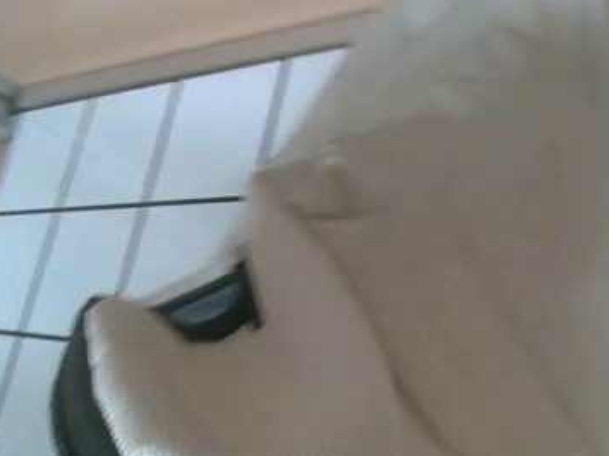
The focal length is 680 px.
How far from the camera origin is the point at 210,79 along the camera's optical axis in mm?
495

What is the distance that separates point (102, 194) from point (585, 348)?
0.373 m

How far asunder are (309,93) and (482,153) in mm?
150

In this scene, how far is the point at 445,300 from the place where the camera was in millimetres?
298

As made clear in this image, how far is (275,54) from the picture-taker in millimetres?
466

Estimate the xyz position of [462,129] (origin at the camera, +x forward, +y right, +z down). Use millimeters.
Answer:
(324, 75, -46)

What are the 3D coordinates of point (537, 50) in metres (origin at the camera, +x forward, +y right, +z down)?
(0.319, 0.109, -0.082)

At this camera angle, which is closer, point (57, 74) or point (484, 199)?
point (484, 199)

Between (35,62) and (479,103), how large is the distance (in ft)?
1.465

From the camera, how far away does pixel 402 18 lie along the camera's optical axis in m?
0.388

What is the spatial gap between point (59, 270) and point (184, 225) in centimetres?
12.4

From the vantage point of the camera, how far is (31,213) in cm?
56.3

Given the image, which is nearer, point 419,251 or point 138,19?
point 419,251

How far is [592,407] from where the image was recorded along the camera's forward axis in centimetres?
25.3

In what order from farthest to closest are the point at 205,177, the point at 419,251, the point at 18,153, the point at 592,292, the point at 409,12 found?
the point at 18,153
the point at 205,177
the point at 409,12
the point at 419,251
the point at 592,292

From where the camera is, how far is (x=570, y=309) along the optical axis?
0.271 m

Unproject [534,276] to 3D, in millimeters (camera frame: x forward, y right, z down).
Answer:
(284, 99, 21)

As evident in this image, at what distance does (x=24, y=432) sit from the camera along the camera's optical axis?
1.523 feet

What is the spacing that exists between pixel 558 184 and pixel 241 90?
24.5 cm

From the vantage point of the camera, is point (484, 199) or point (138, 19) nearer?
point (484, 199)

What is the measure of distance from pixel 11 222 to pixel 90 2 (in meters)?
0.188

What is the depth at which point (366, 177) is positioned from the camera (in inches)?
13.29

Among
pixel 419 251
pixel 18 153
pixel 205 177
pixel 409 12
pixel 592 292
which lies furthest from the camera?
pixel 18 153
